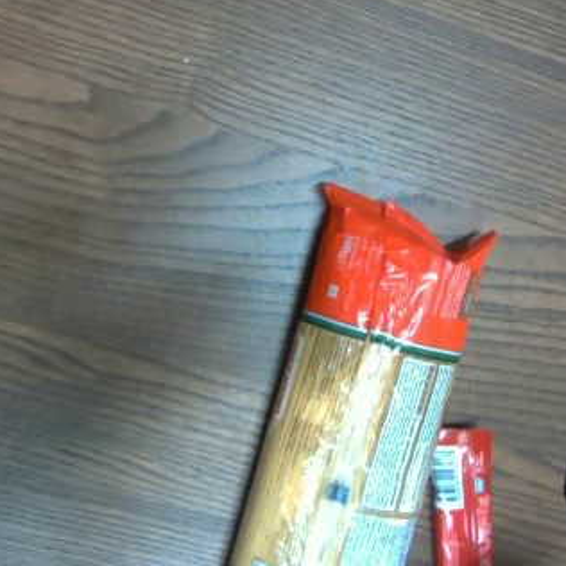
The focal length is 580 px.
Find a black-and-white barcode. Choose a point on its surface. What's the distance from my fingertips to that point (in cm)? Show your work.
Where the fingertips would meet: pixel (246, 451), depth ≈ 9.5 cm
Black-and-white barcode: pixel (448, 455), depth ≈ 31.1 cm
Ahead = object depth − fingertip depth = 31.1 − 9.5 = 21.6 cm
Right of the fingertips ≈ 10.6 cm
Down from the fingertips ≈ 7.9 cm
Distance = √(ahead² + right² + down²) = √(21.6² + 10.6² + 7.9²) = 25.3 cm
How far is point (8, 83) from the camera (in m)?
0.284
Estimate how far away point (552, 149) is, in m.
0.323
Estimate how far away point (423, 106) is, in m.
0.312
